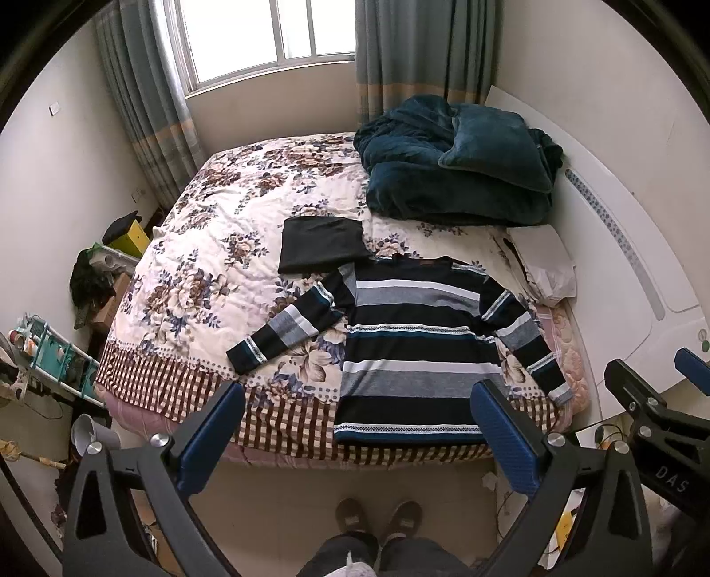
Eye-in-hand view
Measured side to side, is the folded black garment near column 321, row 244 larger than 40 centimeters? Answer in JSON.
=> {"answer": false}
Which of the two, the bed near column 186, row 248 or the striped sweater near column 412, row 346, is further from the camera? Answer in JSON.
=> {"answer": "bed"}
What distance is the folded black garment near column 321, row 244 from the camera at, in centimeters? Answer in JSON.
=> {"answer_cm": 83.6}
